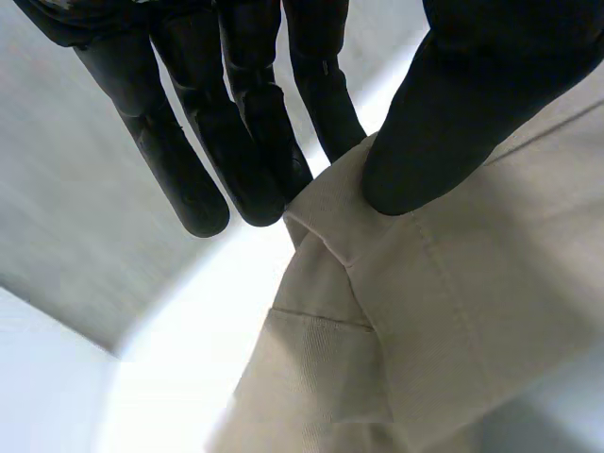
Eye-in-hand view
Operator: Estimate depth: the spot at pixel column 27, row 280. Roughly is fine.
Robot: 0.64 meters, roughly.
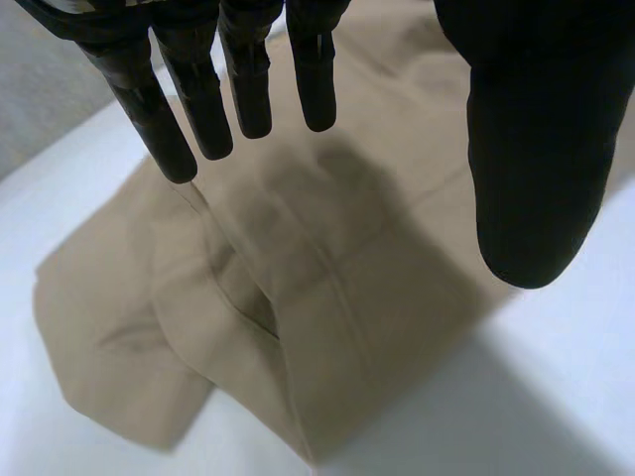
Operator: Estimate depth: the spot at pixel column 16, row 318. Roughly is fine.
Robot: 0.33 meters, roughly.
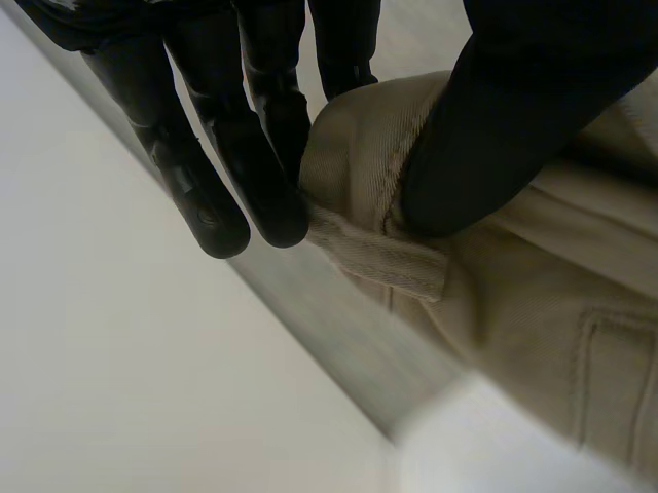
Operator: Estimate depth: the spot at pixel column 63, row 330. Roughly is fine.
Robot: 0.43 meters, roughly.
